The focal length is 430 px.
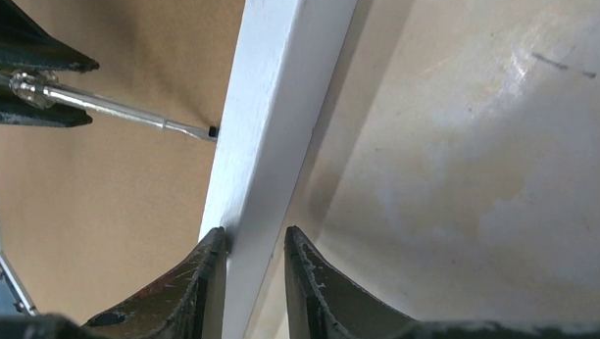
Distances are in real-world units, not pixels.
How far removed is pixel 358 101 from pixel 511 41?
43 mm

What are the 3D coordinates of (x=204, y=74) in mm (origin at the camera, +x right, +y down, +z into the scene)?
(-36, -36, 158)

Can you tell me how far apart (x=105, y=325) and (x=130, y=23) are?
0.16 m

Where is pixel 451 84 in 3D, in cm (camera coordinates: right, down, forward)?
(3.8, -2.1, 11.0)

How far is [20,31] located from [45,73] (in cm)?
3.2

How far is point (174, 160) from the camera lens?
178 millimetres

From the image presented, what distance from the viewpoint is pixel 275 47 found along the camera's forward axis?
111 mm

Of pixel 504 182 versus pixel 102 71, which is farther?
pixel 102 71

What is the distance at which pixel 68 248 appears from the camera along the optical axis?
0.985 feet

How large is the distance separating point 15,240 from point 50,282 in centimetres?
8.9

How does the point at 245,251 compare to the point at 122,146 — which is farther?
the point at 122,146

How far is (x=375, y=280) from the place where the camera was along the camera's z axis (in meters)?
0.14

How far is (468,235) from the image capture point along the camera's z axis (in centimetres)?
11.7

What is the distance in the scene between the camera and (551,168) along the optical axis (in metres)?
0.10

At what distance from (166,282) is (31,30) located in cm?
12.7

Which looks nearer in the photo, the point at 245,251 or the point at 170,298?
the point at 170,298

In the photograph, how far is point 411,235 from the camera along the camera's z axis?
129mm

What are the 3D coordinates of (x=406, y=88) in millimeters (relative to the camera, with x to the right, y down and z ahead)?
(28, -22, 117)

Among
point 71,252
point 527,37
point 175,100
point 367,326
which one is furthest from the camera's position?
point 71,252

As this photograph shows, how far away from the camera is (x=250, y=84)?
4.71 inches

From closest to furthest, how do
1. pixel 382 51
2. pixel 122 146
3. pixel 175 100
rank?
pixel 382 51
pixel 175 100
pixel 122 146

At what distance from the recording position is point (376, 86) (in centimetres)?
12.3

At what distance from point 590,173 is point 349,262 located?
7.6 centimetres
